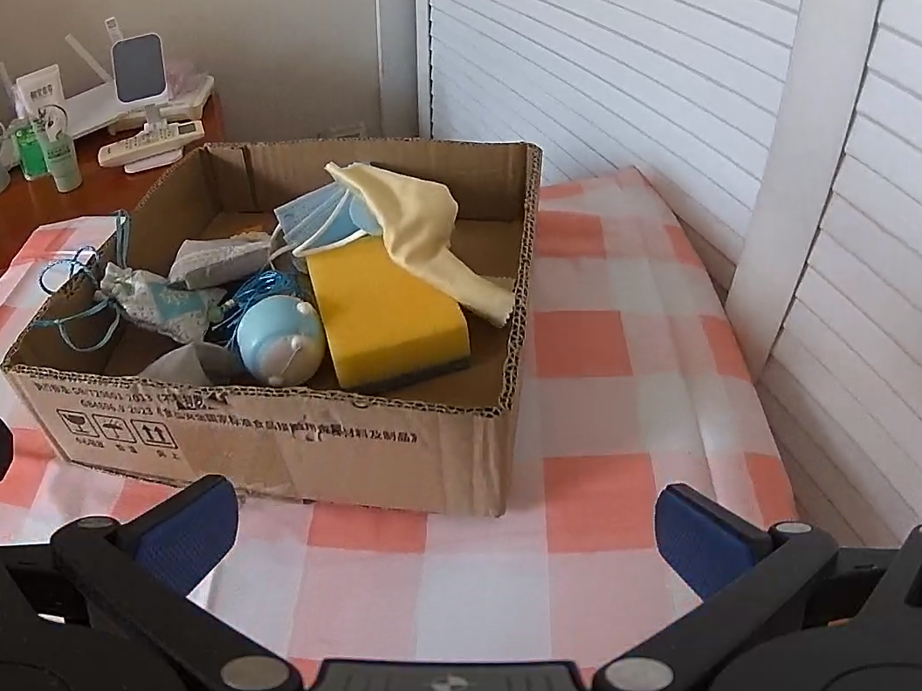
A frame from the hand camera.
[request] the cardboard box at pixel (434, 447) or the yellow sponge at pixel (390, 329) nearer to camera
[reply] The cardboard box, it seems.
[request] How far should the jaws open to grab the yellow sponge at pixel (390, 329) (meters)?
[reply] Around 0.065 m, I'd say.
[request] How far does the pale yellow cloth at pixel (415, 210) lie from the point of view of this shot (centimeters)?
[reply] Maybe 34.3 cm.
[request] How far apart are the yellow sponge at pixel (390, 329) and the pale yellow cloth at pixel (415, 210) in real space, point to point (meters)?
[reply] Straight line: 0.067 m.
